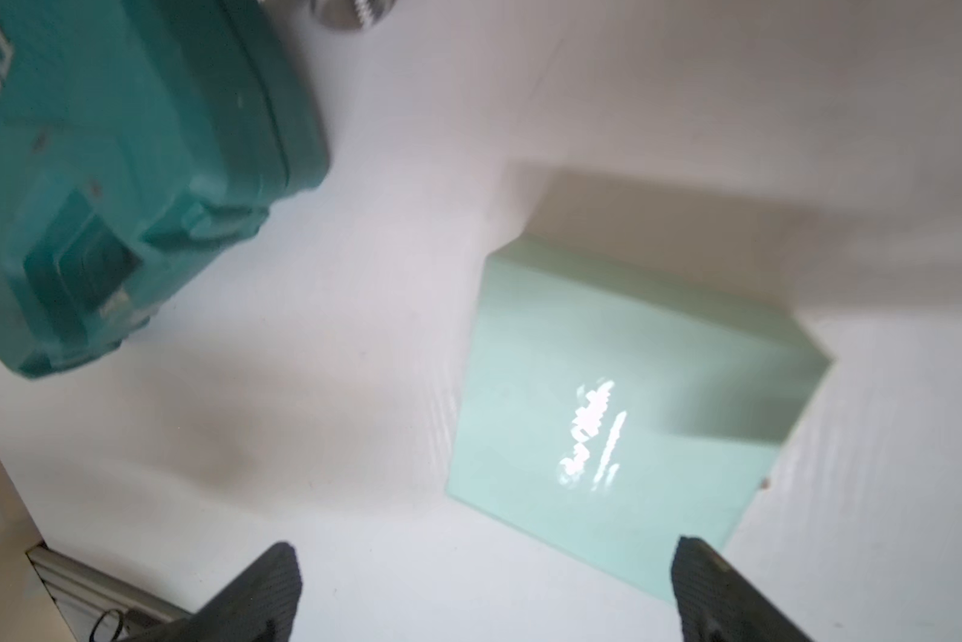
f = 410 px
What two moves in the plane normal to the approach direction would put the TCP in line with the teal case at 78,169 (inches)?
=> Needs 5.8 inches left and 2.9 inches up to point at the teal case at 78,169.
Where does the metal fitting at 351,6 sit laterally compared with the fingertips (inches)?
=> 1.7 inches left, more or less.
the 3d offset from hand to the closed mint box at 630,414 in hand frame
(in inches)
=> Move the gripper 1.8 inches right, 0.7 inches up and 1.4 inches forward.
For pointing straight at the metal fitting at 351,6, is the needed shift up or down in the camera frame?
=> Up.
How far forward, along the gripper's axis, is the metal fitting at 351,6 from the tips of the jaws (inches)?
=> 4.2 inches or so.
Forward gap along the approach axis between gripper tips and the teal case at 78,169 (inches)?
=> About 3.8 inches.
